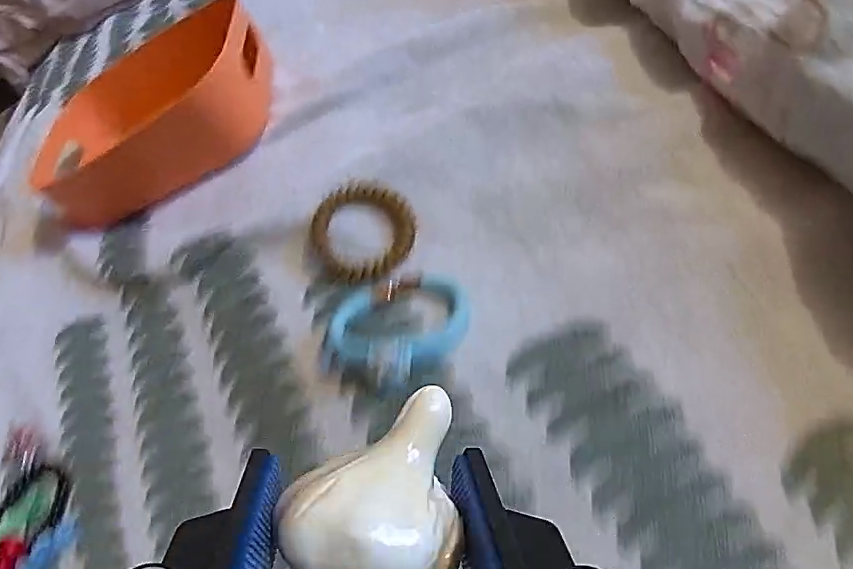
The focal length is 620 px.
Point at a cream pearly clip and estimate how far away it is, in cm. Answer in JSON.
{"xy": [375, 522], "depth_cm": 9.7}
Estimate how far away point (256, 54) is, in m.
0.422
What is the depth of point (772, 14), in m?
0.226
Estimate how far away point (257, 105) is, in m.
0.402
